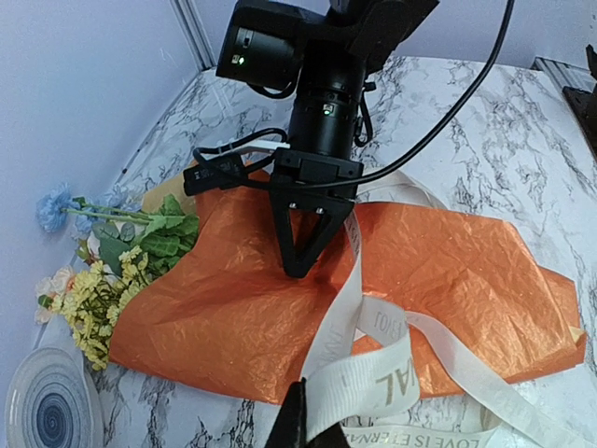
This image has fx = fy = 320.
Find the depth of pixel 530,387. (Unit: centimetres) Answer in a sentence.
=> I'd say 19.4 cm.
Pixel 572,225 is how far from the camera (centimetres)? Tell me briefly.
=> Around 25.8 cm.
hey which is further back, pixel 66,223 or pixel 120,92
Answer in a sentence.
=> It's pixel 120,92.
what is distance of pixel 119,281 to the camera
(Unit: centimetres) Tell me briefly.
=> Close to 26.2 cm.
